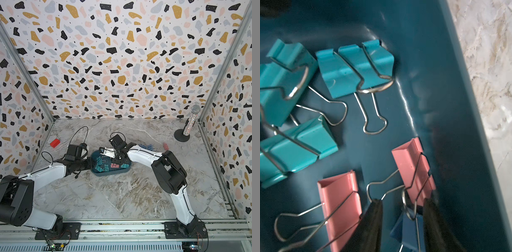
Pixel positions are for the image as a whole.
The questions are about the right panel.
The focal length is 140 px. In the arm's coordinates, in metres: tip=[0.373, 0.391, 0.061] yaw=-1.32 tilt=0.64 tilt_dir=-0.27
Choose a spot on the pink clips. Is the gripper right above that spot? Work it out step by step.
Pink clips: pixel (414, 168)
Spot straight below the gripper: (390, 187)
Offset right in the picture: about 0.017 m
Offset up in the picture: about 0.018 m
Picture right, in the arm's axes = (cos(yaw), sin(yaw)) = (cos(-1.32), sin(-1.32)) = (0.248, -0.969)
Picture up, in the arm's axes = (-sin(yaw), cos(yaw)) = (0.969, 0.248)
Move = offset right * picture right + offset up * picture up = 0.017 * (0.248, -0.969) + 0.018 * (0.969, 0.248) = (0.022, -0.012) m
New position = tip + move = (0.373, 0.391) + (0.022, -0.012) = (0.395, 0.379) m
Distance to move = sqrt(0.022^2 + (-0.012)^2) = 0.025 m
Lined up (within 0.02 m)? 0.025 >= 0.02, so no
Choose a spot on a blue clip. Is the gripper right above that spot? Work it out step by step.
Blue clip: pixel (407, 231)
Spot straight below the gripper: (390, 187)
Offset right in the picture: about 0.013 m
Offset up in the picture: about -0.032 m
Picture right, in the arm's axes = (cos(yaw), sin(yaw)) = (cos(-1.32), sin(-1.32)) = (0.248, -0.969)
Picture up, in the arm's axes = (-sin(yaw), cos(yaw)) = (0.969, 0.248)
Move = offset right * picture right + offset up * picture up = 0.013 * (0.248, -0.969) + (-0.032) * (0.969, 0.248) = (-0.028, -0.021) m
New position = tip + move = (0.373, 0.391) + (-0.028, -0.021) = (0.345, 0.370) m
Distance to move = sqrt((-0.028)^2 + (-0.021)^2) = 0.035 m
Lined up (within 0.02 m)? 0.035 >= 0.02, so no
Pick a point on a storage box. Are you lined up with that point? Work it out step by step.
Storage box: pixel (454, 109)
Spot straight below the gripper: (390, 187)
Offset right in the picture: about 0.030 m
Offset up in the picture: about 0.059 m
Picture right, in the arm's axes = (cos(yaw), sin(yaw)) = (cos(-1.32), sin(-1.32)) = (0.248, -0.969)
Picture up, in the arm's axes = (-sin(yaw), cos(yaw)) = (0.969, 0.248)
Move = offset right * picture right + offset up * picture up = 0.030 * (0.248, -0.969) + 0.059 * (0.969, 0.248) = (0.065, -0.014) m
New position = tip + move = (0.373, 0.391) + (0.065, -0.014) = (0.438, 0.377) m
Distance to move = sqrt(0.065^2 + (-0.014)^2) = 0.066 m
Lined up (within 0.02 m)? 0.066 >= 0.02, so no
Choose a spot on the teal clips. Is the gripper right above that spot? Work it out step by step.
Teal clips: pixel (280, 87)
Spot straight below the gripper: (390, 187)
Offset right in the picture: about -0.077 m
Offset up in the picture: about 0.071 m
Picture right, in the arm's axes = (cos(yaw), sin(yaw)) = (cos(-1.32), sin(-1.32)) = (0.248, -0.969)
Picture up, in the arm's axes = (-sin(yaw), cos(yaw)) = (0.969, 0.248)
Move = offset right * picture right + offset up * picture up = -0.077 * (0.248, -0.969) + 0.071 * (0.969, 0.248) = (0.050, 0.092) m
New position = tip + move = (0.373, 0.391) + (0.050, 0.092) = (0.423, 0.483) m
Distance to move = sqrt(0.050^2 + 0.092^2) = 0.105 m
Lined up (within 0.02 m)? 0.105 >= 0.02, so no
